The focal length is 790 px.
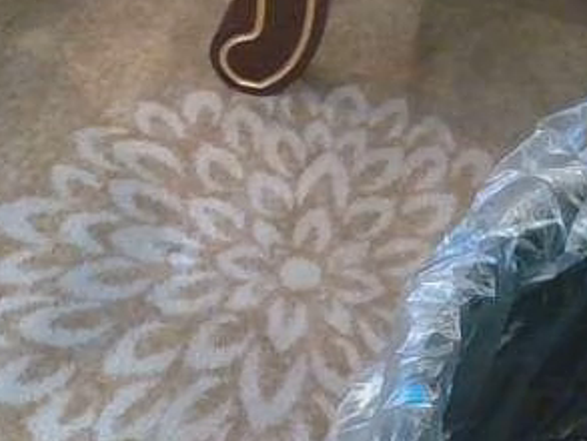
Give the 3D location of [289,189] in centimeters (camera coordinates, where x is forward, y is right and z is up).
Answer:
(66.1, -0.3, 2.5)

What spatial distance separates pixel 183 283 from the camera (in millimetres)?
590

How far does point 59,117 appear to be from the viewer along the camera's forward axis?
0.691m

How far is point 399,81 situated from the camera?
0.768 m

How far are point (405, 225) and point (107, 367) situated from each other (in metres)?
0.262

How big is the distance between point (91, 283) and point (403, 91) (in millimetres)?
350

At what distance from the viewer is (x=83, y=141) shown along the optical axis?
67.5 cm

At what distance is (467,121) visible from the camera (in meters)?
0.741

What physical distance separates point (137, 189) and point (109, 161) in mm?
39

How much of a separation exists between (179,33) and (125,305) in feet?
1.039

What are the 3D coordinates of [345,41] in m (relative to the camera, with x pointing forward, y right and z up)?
(0.802, 0.053, 0.176)

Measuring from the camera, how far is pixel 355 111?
2.406ft

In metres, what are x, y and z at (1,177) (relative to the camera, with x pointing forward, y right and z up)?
(0.641, -0.227, 0.032)

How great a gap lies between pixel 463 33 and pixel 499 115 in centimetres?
12.6

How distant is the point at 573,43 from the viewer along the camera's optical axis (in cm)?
84.2

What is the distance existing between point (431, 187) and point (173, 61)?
26.7cm

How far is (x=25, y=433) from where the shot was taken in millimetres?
502

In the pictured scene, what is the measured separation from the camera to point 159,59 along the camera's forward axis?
2.472ft
